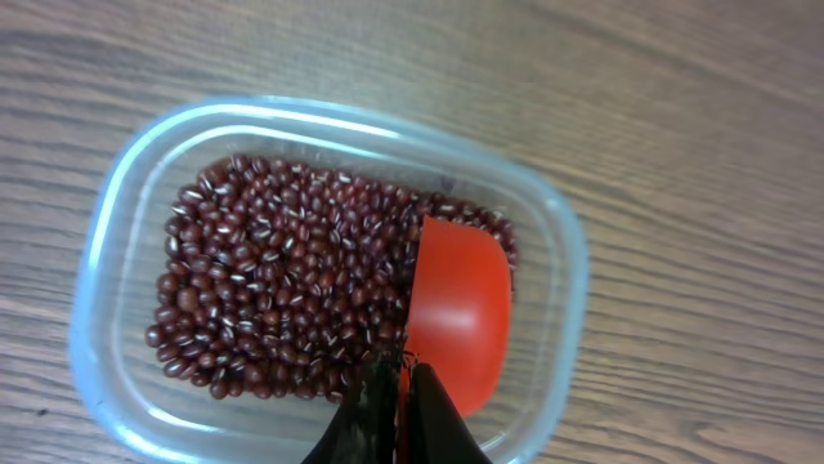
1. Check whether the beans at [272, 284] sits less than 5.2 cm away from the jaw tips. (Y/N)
N
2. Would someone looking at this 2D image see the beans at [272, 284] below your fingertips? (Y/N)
N
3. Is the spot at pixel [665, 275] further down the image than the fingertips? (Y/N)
N
